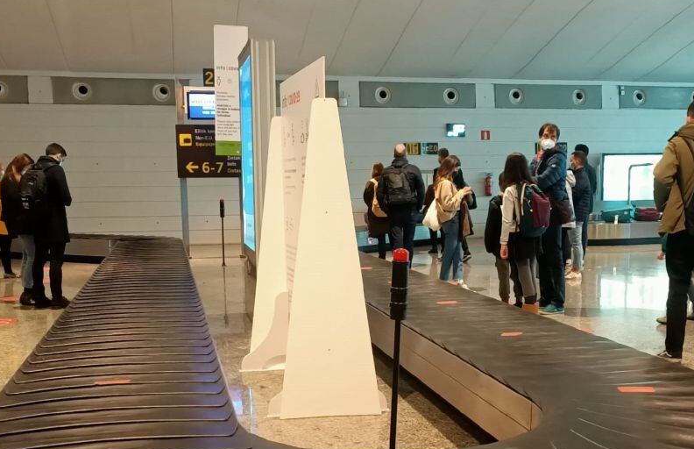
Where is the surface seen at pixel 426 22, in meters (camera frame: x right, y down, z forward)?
(1.55, -3.94, 11.72)

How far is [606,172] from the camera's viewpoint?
14.9 metres

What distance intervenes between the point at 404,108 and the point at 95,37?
6.68 m

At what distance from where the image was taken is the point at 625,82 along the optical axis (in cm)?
1505

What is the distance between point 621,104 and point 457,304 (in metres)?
12.7

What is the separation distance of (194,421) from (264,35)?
10593 millimetres

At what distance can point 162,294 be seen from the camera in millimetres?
5052

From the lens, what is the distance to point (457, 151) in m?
14.4

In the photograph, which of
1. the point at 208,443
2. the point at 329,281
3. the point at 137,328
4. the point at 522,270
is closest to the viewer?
the point at 208,443

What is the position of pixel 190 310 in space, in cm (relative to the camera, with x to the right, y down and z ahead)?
(-112, 62, 441)

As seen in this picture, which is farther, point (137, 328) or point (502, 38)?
point (502, 38)

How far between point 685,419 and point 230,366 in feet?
9.98

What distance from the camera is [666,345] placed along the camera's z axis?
405cm

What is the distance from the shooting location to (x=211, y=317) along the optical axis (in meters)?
6.06

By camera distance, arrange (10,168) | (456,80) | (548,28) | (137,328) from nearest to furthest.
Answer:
(137,328) → (10,168) → (548,28) → (456,80)

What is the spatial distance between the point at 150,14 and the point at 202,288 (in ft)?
19.2

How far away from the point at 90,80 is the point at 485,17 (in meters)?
8.45

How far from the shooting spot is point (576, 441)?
2038 millimetres

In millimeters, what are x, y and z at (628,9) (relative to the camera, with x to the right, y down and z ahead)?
(5472, -4178, 11443)

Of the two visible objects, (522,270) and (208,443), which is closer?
(208,443)

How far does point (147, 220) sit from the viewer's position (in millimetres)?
13745

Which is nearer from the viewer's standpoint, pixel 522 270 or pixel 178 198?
pixel 522 270

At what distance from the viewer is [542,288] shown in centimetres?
585
